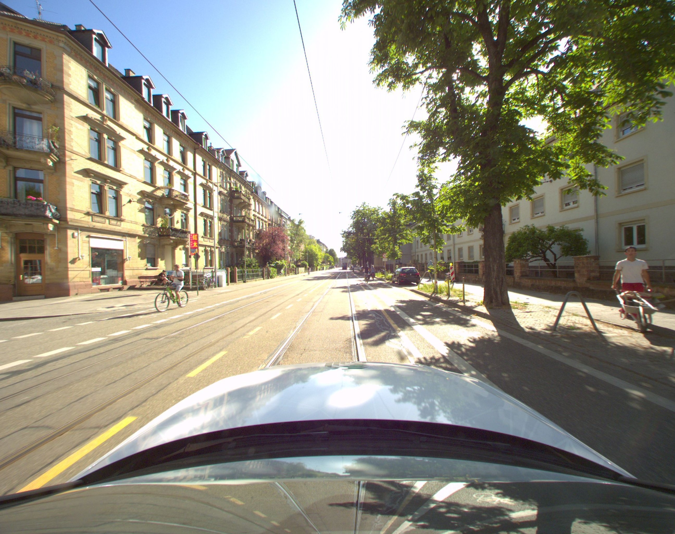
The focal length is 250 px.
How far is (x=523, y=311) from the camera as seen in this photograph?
23.8ft

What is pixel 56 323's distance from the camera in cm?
737

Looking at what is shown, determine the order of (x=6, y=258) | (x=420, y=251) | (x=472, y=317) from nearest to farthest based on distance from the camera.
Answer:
(x=472, y=317)
(x=6, y=258)
(x=420, y=251)

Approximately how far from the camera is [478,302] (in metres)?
8.75

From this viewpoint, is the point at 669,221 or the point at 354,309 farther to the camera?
the point at 669,221

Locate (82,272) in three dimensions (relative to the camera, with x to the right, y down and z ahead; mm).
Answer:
(-16524, 426, 16074)

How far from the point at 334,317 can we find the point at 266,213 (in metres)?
51.2

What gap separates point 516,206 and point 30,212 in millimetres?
33766

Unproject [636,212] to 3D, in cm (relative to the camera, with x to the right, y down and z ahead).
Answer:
(1526, -271, 1312)

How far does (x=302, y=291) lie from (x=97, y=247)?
57.3 feet

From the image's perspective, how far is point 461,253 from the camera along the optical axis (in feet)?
110

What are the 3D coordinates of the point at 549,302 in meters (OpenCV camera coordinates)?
(6.99, 1.22, 8.54)

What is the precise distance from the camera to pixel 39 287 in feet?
48.6

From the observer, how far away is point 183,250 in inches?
1048

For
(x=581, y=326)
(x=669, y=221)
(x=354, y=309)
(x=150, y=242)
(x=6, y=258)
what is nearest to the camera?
(x=581, y=326)

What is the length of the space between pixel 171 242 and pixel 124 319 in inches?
785

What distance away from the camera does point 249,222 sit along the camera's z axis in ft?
127

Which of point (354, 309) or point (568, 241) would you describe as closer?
point (354, 309)

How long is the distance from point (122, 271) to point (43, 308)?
49.1ft

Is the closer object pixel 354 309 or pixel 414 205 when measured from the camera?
pixel 354 309

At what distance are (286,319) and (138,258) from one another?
20.4 metres

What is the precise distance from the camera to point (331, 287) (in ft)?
58.9

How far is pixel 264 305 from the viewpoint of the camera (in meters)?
10.0
